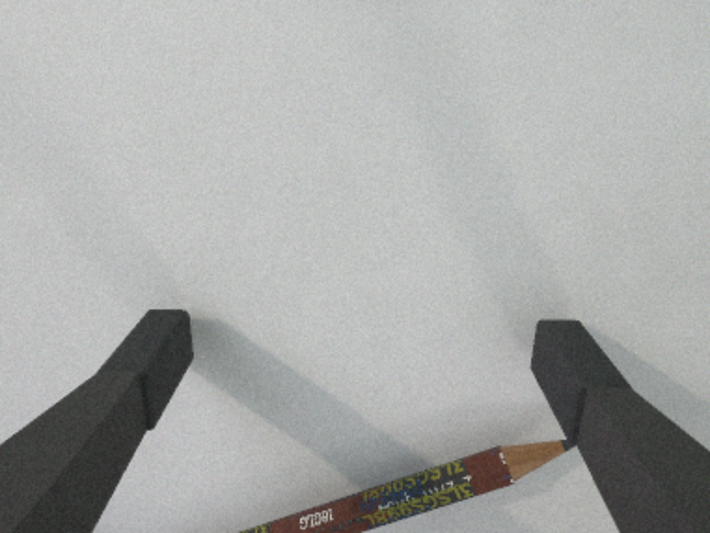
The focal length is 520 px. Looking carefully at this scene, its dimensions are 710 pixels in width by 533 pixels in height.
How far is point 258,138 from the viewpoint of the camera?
0.104 meters

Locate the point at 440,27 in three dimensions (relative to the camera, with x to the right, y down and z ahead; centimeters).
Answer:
(1.6, -4.5, 9.6)

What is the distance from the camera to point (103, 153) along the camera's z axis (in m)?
0.106

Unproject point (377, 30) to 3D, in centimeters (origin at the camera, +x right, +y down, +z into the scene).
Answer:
(0.4, -4.4, 9.6)

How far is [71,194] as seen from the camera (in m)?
0.109

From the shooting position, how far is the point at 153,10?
0.096m

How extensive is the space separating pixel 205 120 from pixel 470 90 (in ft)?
0.172

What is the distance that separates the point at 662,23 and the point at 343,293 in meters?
0.080

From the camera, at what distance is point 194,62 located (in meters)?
0.099

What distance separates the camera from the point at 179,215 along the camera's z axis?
0.110 meters

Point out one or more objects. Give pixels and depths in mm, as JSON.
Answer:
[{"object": "pencil", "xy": [345, 517], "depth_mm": 126}]

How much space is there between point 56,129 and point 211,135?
32mm

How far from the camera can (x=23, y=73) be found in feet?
0.332

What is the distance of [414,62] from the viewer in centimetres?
9.8
